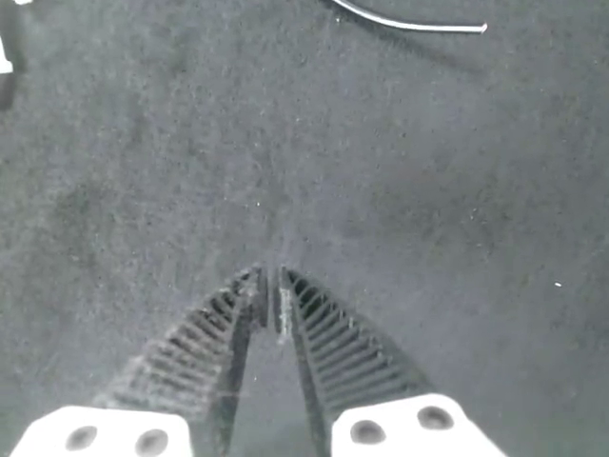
Please tell me the depth of pixel (569, 41) as seen from the camera. (Unit: centimeters)
Answer: 18.2cm.
Measure the straight-line distance from pixel (14, 55) to pixel (461, 49). (Unit: centimeters)
Answer: 18.4cm.
Is it more than 13cm from the camera to pixel (286, 188)?
Answer: Yes.
Estimate depth: pixel (461, 49). (Unit: centimeters)
Answer: 18.1cm.
What's the as-the-crow-flies distance from pixel (421, 203) to pixel (558, 268), in centimeters?
Answer: 7.1cm.
Depth reading at pixel (421, 203), in centimeters?
Answer: 19.0cm.
Give an estimate of the distance between pixel (65, 269) and pixel (286, 188). (Unit: centimeters)
Answer: 10.3cm.
